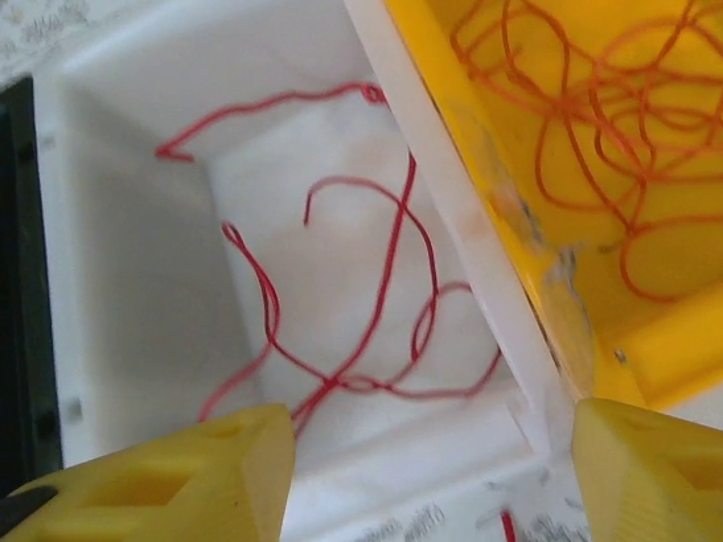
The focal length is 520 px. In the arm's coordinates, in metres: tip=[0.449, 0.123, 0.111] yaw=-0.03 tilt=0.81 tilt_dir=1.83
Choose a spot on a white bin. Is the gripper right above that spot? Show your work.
White bin: pixel (132, 243)
Where the gripper would land: (485, 419)
Gap right in the picture ~ -0.121 m
Gap up in the picture ~ 0.058 m
Picture right, in the arm's axes = (cos(yaw), sin(yaw)) = (cos(-0.03), sin(-0.03)) = (1.000, -0.030)
Picture up, in the arm's axes = (-sin(yaw), cos(yaw)) = (0.030, 1.000)
Move = gap right * picture right + gap up * picture up = -0.121 * (1.000, -0.030) + 0.058 * (0.030, 1.000) = (-0.119, 0.062) m
New position = tip + move = (0.449, 0.123) + (-0.119, 0.062) = (0.330, 0.185) m
Distance to move = sqrt((-0.119)**2 + 0.062**2) = 0.134 m
Lined up (within 0.02 m)? 0.134 >= 0.02, so no
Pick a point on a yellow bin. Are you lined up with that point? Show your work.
Yellow bin: pixel (689, 349)
Where the gripper would land: (485, 419)
Gap right in the picture ~ 0.054 m
Gap up in the picture ~ 0.016 m
Picture right, in the arm's axes = (cos(yaw), sin(yaw)) = (cos(-0.03), sin(-0.03)) = (1.000, -0.030)
Picture up, in the arm's axes = (-sin(yaw), cos(yaw)) = (0.030, 1.000)
Move = gap right * picture right + gap up * picture up = 0.054 * (1.000, -0.030) + 0.016 * (0.030, 1.000) = (0.054, 0.014) m
New position = tip + move = (0.449, 0.123) + (0.054, 0.014) = (0.503, 0.137) m
Distance to move = sqrt(0.054**2 + 0.014**2) = 0.056 m
Lined up (within 0.02 m)? 0.056 >= 0.02, so no
